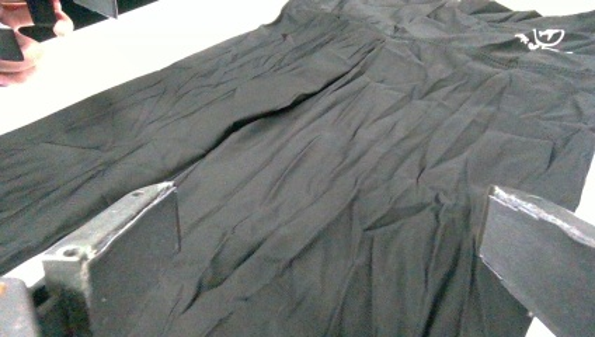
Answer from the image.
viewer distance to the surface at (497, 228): 8.0 centimetres
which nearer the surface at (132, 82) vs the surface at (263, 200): the surface at (263, 200)
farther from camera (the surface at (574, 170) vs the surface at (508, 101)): the surface at (508, 101)
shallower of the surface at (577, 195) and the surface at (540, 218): the surface at (540, 218)
